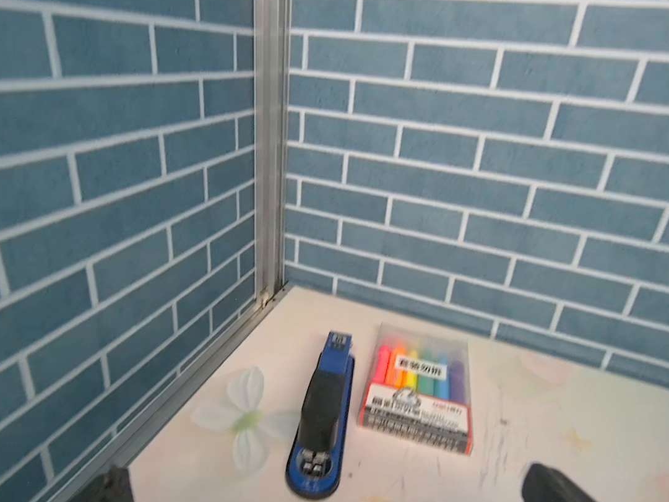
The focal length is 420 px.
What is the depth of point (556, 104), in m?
0.410
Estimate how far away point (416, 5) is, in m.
0.424
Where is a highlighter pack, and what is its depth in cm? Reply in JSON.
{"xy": [420, 389], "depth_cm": 38.1}
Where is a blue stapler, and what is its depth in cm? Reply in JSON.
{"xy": [321, 423], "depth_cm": 29.9}
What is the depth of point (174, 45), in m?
0.357
